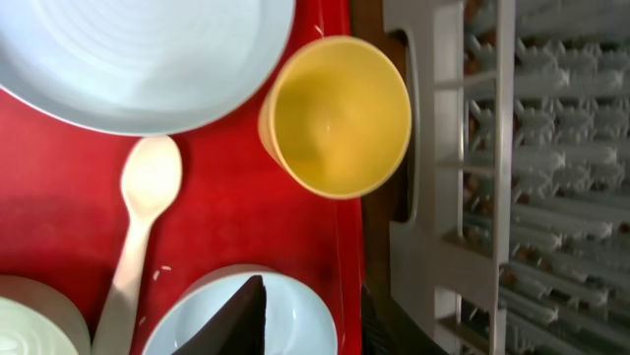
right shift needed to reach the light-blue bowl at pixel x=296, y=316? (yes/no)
no
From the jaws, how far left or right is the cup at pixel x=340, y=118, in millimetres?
17 mm to the right
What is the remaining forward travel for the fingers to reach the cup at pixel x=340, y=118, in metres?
0.145 m
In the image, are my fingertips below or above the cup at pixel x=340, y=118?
below
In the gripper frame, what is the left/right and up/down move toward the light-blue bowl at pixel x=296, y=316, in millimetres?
13 mm to the left, 127 mm down
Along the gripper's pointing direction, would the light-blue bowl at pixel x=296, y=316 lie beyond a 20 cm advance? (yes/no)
no
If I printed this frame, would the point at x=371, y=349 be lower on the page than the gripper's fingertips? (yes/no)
yes
